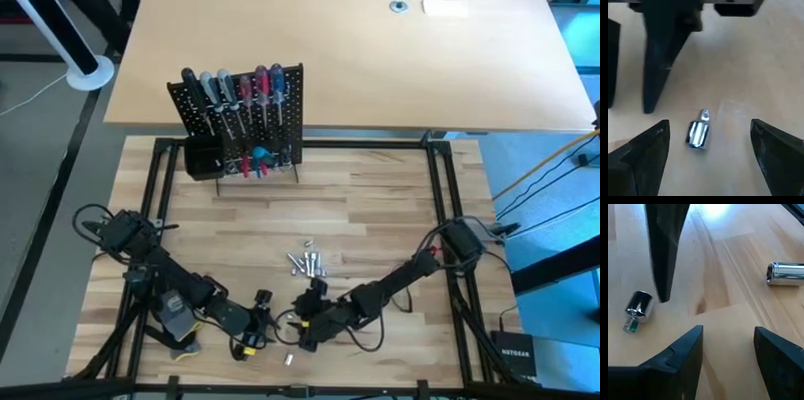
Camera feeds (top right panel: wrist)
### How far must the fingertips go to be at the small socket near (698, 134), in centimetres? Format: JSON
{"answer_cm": 1.5}

